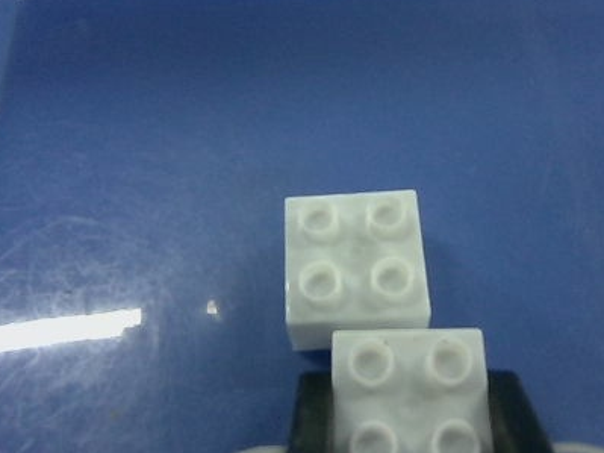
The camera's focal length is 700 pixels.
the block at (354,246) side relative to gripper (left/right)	left
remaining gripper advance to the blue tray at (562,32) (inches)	2.9
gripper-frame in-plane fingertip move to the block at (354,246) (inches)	0.5 to the left and 1.5 up
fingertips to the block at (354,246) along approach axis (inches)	0.2
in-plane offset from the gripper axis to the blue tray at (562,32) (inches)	2.1 to the right and 3.6 up
